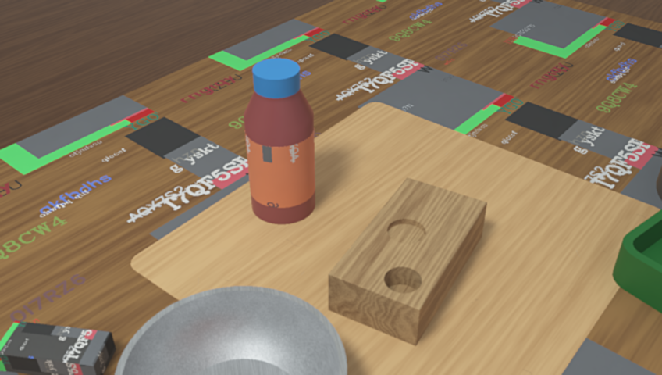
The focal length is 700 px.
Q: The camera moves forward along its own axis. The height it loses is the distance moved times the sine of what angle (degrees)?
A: Around 36°
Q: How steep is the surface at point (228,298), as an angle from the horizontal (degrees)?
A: Around 87°
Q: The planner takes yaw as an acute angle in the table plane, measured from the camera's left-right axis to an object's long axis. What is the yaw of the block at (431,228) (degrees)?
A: Around 61°
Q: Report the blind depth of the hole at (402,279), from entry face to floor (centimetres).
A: Around 1.4 centimetres
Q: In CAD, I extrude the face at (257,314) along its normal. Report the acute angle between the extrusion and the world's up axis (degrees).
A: Around 70°
